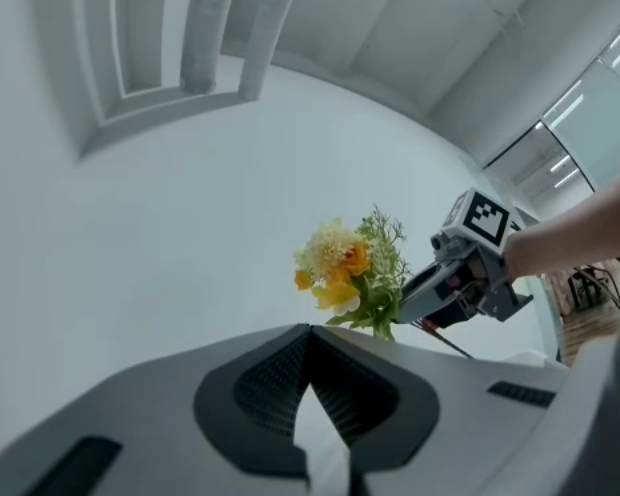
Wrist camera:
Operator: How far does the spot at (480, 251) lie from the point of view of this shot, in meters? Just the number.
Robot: 0.180
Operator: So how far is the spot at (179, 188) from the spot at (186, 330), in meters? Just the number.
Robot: 0.334
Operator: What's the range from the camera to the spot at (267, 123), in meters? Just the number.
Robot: 0.672
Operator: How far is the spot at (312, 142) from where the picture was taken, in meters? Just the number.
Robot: 0.721
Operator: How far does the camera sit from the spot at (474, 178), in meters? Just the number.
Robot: 1.518
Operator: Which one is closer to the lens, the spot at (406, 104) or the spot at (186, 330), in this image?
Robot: spot at (186, 330)
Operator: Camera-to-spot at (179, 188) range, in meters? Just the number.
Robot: 0.438
